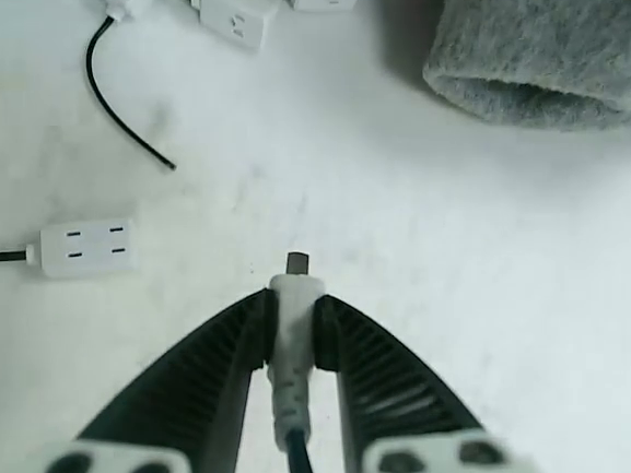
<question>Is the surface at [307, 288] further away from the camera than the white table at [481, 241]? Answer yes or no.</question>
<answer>no</answer>
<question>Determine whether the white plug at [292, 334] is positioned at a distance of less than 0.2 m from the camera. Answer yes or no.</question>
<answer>yes</answer>
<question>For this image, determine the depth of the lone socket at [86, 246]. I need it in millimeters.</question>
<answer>273 mm</answer>
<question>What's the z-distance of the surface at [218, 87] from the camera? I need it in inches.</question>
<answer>12.8 in</answer>
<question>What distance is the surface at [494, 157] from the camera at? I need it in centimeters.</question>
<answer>36.1 cm</answer>
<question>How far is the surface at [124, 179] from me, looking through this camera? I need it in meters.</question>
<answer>0.295 m</answer>
